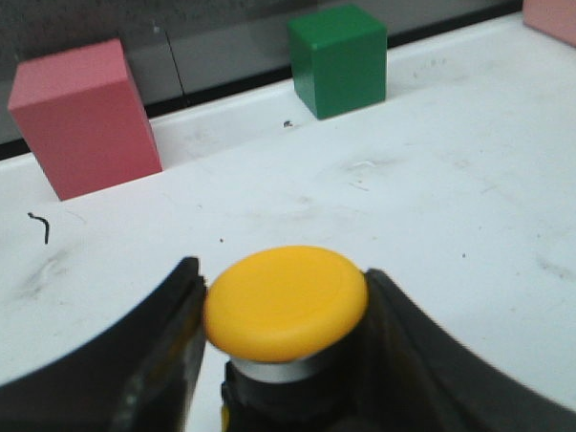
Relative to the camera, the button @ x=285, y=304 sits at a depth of 0.102 metres.
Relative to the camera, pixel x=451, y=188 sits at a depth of 0.235 metres.
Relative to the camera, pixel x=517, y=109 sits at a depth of 0.281 metres.
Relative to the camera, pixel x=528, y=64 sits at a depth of 0.318 metres.
